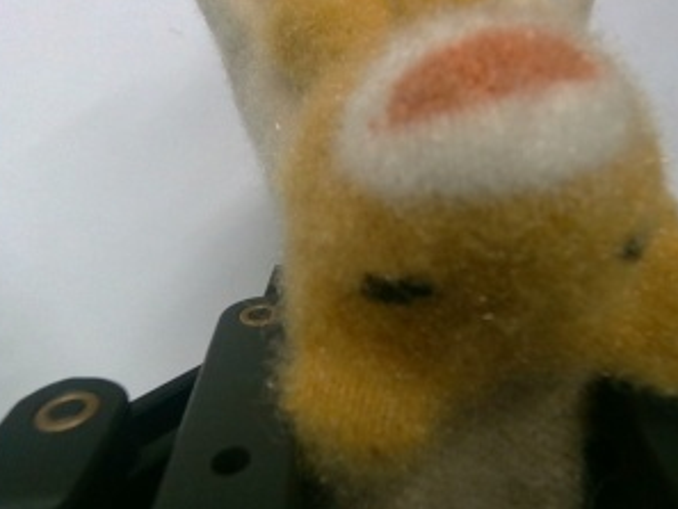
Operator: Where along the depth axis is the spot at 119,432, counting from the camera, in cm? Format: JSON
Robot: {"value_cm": 6.4}
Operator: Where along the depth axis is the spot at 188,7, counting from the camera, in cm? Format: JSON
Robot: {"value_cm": 25.3}
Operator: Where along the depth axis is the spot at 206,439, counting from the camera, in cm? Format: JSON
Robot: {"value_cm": 5.9}
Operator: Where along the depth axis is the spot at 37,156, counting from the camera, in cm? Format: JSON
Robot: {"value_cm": 22.3}
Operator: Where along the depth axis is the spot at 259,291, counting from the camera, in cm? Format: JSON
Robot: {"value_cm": 19.9}
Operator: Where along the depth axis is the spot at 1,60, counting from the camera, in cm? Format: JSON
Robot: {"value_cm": 24.2}
